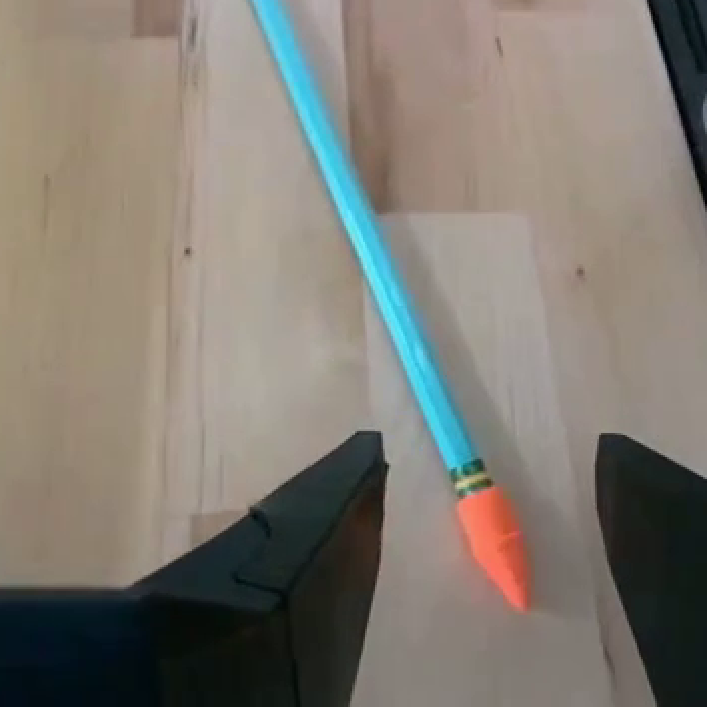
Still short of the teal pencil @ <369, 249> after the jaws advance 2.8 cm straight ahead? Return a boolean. true
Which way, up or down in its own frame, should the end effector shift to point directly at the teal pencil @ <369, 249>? up
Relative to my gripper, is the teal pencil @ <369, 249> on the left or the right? left
